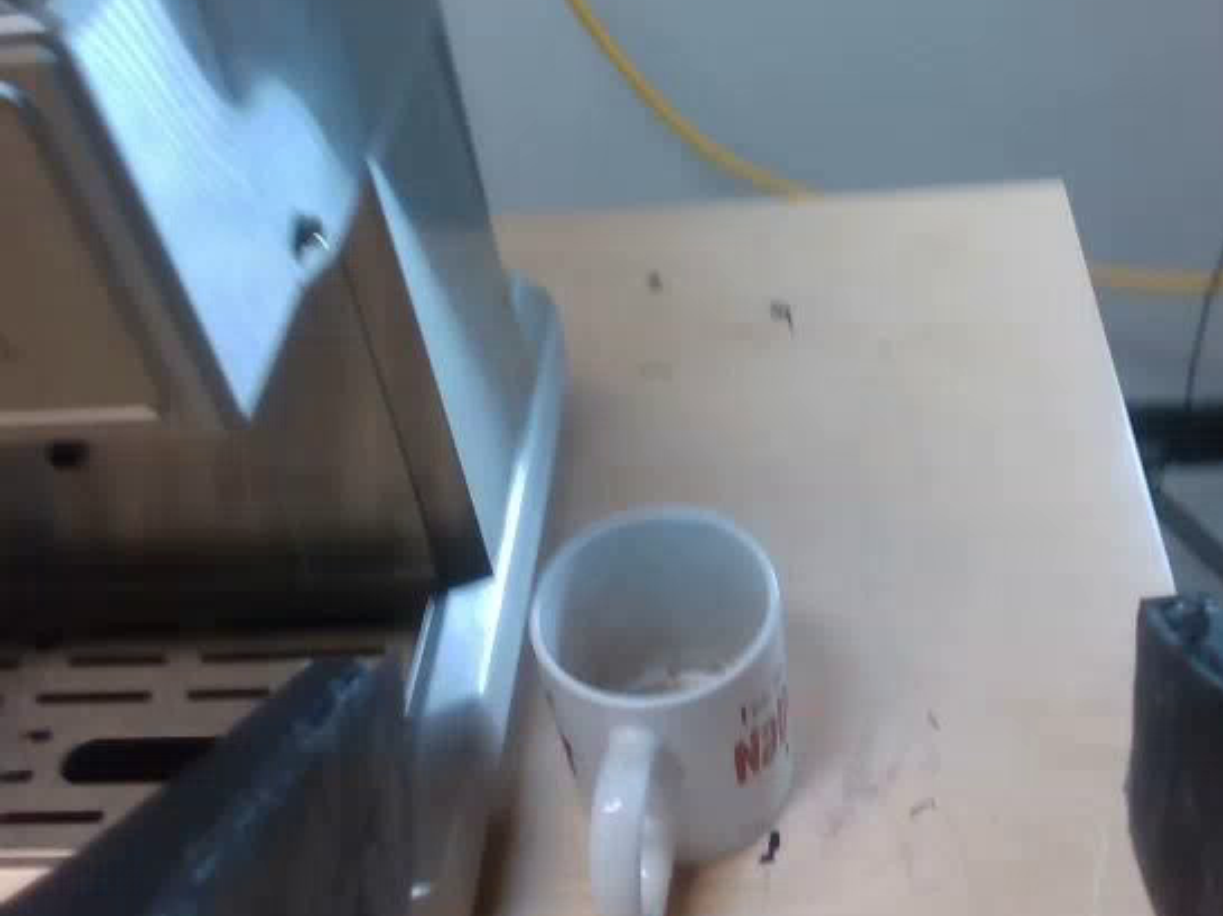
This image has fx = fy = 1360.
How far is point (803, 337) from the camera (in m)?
0.688
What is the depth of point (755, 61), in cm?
125.5
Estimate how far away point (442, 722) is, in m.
0.464
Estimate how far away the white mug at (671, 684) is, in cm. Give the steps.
True size ≈ 12.1 cm
Edges: (630, 514), (714, 856)
Apparent size = √((714 − 630)² + (856 − 514)²) = 352 px
Distance = focal length × true size ÷ apparent size = 1360 × 12.1 ÷ 352 = 46.8 cm
